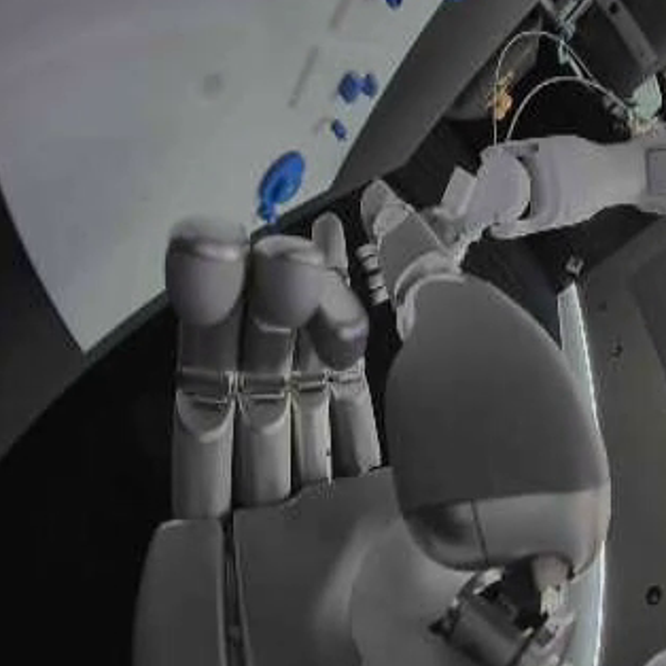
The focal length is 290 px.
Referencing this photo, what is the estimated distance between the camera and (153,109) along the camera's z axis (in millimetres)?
128

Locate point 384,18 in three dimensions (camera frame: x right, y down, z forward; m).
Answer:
(0.038, -0.228, 0.193)

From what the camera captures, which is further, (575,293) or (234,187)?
(575,293)

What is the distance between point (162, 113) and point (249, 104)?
7.3 centimetres

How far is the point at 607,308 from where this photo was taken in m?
1.600

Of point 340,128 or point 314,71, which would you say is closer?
point 314,71

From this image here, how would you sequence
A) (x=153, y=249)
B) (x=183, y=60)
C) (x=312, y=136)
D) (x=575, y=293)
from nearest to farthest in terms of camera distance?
(x=183, y=60)
(x=153, y=249)
(x=312, y=136)
(x=575, y=293)

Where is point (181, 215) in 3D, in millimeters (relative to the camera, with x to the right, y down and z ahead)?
(-134, -79, 224)

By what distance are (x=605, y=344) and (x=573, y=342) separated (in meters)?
0.321

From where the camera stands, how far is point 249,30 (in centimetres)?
13.2

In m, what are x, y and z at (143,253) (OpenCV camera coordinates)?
(-0.164, -0.050, 0.214)

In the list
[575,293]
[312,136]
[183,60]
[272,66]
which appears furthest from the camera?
[575,293]

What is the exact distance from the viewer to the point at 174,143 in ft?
0.525

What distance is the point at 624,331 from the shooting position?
136.1 cm

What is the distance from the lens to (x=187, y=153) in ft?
0.580

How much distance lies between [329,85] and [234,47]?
0.125m

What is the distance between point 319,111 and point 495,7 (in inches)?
14.19

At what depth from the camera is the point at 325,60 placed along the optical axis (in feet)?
0.653

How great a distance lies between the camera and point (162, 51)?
0.345 feet

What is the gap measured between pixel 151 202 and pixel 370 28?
0.707ft

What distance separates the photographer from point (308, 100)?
0.763ft

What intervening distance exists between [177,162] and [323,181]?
0.284m
